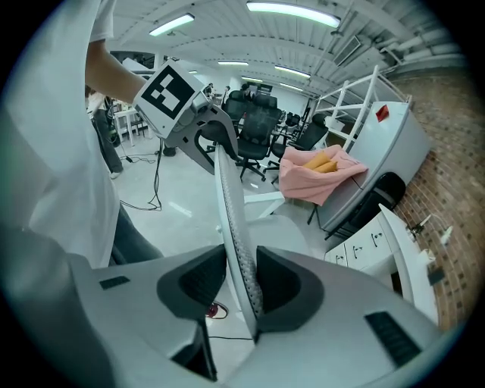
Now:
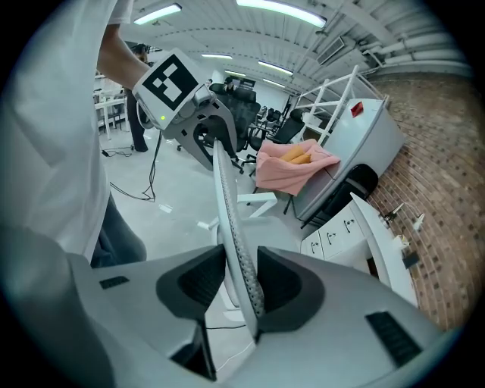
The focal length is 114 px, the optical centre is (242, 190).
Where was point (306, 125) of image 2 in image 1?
[329, 130]
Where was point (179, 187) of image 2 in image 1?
[202, 195]
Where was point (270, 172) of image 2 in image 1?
[294, 181]
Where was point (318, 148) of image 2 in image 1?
[344, 155]
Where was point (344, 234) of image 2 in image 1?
[371, 248]
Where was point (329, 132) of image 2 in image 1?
[354, 138]
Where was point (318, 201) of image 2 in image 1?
[344, 212]
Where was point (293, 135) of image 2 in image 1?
[317, 140]
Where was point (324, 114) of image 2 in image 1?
[346, 118]
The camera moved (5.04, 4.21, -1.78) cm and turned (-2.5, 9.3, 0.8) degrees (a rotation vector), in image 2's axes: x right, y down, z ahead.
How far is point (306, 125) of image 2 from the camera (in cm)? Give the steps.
Same point in image 1: (329, 130)
Lens distortion: too large to triangulate
Estimated depth ≈ 188.3 cm
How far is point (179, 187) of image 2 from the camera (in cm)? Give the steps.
Same point in image 1: (202, 195)
Lens distortion: small
Corrected for the turn = (202, 195) rotated by (2.5, -9.3, -0.8) degrees = (180, 191)
Disparity in y = 191 - 187 = 4 px, too small to triangulate
Estimated depth ≈ 122.5 cm
